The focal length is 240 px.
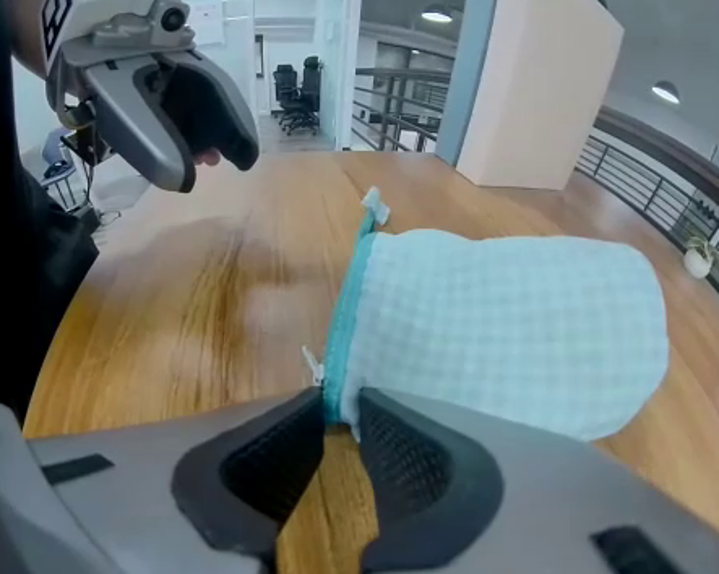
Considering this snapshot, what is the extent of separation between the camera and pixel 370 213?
0.21m

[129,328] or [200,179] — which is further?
[200,179]

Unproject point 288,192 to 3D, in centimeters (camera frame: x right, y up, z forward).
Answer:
(-7.9, 10.5, 25.2)

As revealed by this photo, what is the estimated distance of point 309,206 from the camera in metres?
0.23

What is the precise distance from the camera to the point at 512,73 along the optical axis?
0.661 ft

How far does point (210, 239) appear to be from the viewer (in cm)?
19.0

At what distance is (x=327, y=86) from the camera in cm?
241.5

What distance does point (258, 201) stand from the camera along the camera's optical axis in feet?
0.77

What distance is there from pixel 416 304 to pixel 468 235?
0.13 m

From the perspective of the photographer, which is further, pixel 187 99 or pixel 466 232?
pixel 466 232

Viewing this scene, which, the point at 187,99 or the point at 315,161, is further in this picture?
the point at 315,161

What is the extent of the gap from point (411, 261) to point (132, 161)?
17.0 cm

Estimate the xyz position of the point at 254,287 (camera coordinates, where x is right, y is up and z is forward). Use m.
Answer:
(-0.072, -0.001, 0.158)

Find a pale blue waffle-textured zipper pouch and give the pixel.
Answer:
(528,318)

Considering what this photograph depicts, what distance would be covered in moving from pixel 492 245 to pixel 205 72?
0.23 meters

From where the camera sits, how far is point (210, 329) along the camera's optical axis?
5.22 inches

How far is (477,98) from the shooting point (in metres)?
0.26

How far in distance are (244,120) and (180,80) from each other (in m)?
0.06
